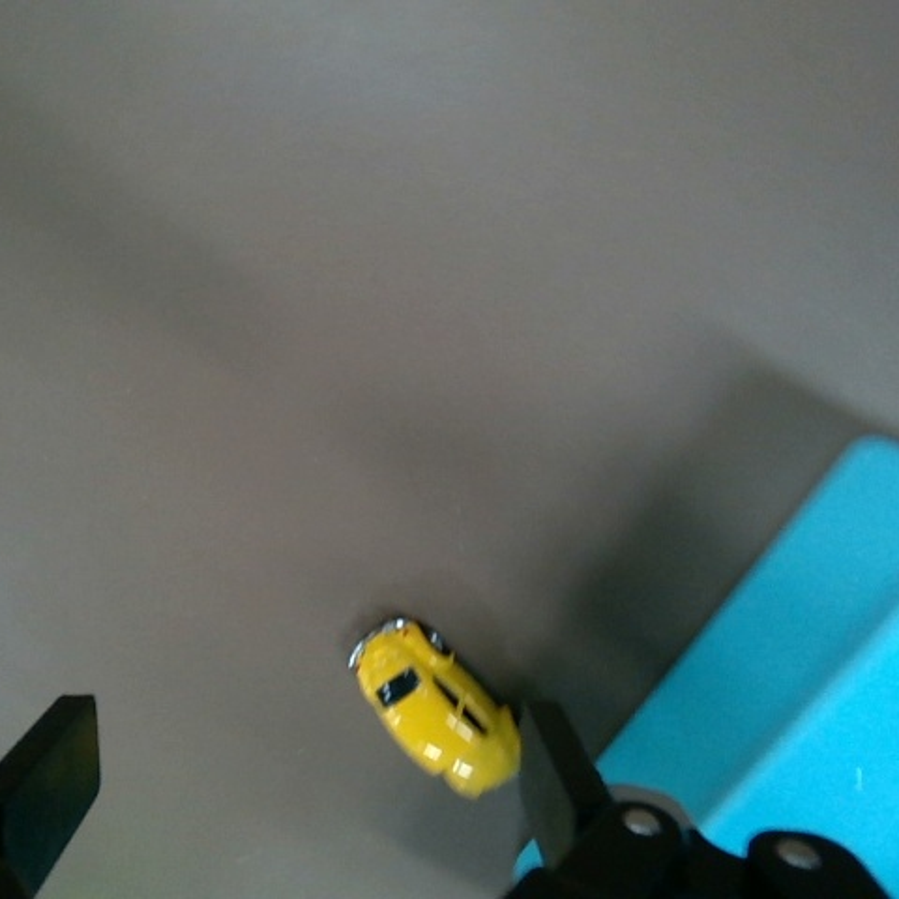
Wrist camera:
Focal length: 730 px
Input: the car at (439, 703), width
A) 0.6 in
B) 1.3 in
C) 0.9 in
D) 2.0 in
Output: D)
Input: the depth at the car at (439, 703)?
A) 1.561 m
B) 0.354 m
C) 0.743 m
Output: B)
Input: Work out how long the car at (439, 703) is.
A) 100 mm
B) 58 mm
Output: A)
